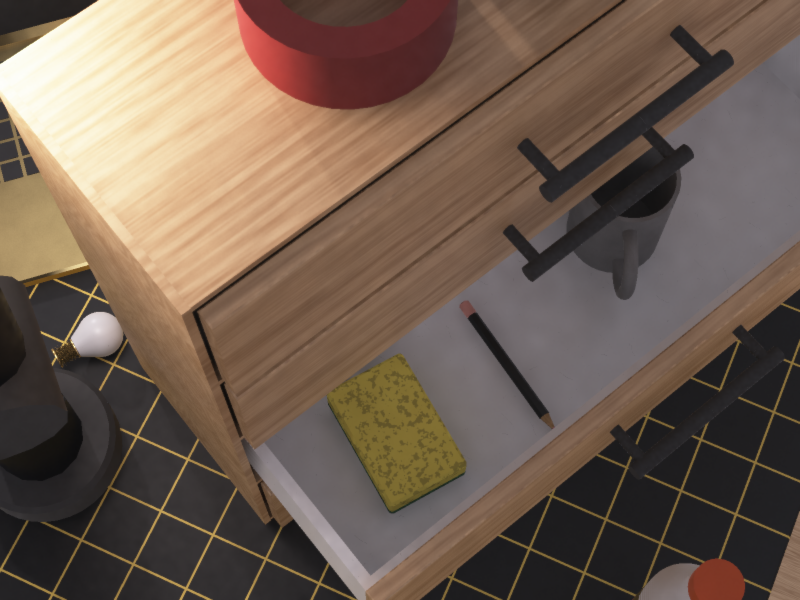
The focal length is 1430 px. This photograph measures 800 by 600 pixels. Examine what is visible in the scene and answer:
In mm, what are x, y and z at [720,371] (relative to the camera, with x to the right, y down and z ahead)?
(251, 56, 1120)

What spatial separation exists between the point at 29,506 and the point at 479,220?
1.445 feet

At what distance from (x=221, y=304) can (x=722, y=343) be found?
0.424 m

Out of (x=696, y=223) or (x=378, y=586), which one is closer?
(x=378, y=586)

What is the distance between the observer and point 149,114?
0.695 meters

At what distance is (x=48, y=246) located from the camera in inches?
45.05

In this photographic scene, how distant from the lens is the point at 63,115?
0.695 meters

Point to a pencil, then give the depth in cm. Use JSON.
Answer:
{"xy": [506, 363], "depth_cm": 98.9}

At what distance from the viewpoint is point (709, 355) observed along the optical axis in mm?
967

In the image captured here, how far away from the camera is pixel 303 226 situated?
0.674 metres

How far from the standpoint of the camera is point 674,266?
3.357 ft

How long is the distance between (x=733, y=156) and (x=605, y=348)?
7.16 inches

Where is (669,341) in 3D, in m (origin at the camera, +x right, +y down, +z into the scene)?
(0.173, 0.027, 0.916)

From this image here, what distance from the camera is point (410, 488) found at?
0.939 meters

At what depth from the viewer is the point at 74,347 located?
109.9cm

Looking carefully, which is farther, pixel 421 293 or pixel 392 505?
pixel 392 505

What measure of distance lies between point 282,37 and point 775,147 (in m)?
0.522

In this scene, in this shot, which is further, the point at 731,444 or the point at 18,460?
the point at 731,444
